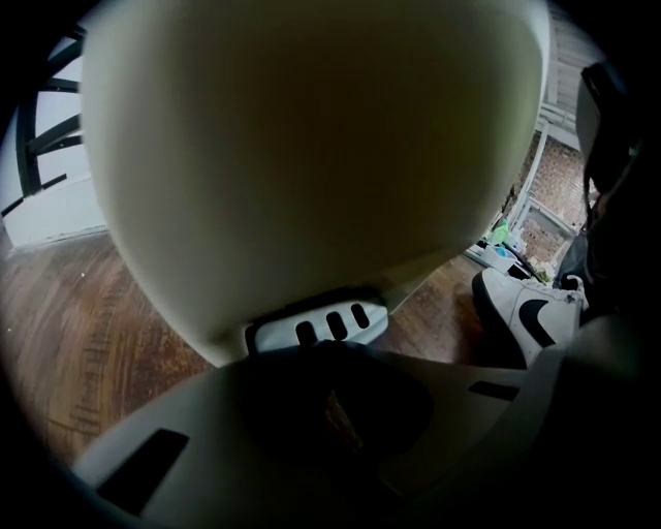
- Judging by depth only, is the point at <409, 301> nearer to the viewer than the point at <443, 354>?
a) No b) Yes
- a
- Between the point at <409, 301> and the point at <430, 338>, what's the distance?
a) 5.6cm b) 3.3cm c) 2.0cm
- a
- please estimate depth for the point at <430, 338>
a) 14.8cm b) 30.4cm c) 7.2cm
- a
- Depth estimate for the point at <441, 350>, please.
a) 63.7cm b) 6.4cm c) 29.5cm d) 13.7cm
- d
